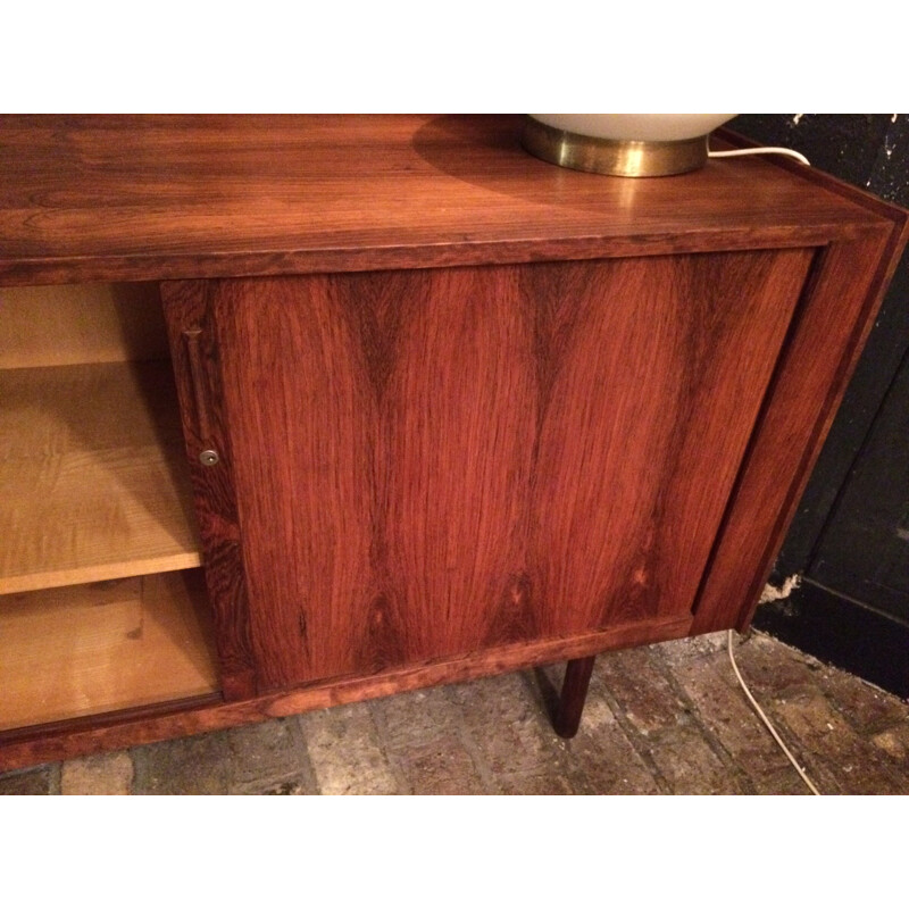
Operator: How wide do my fingers need to spread to hold the tapered wooden leg (cm)? Number only.
Robot: 3
Operator: Estimate how far from the lens the tapered wooden leg is. Use cm. Number only.
Robot: 161
Operator: If you measured the brass lamp base with a tape, what would you get along its longest side (cm)? Number only.
Robot: 19
Operator: Distance of the brass lamp base from the lens (cm)? Number only.
Robot: 122
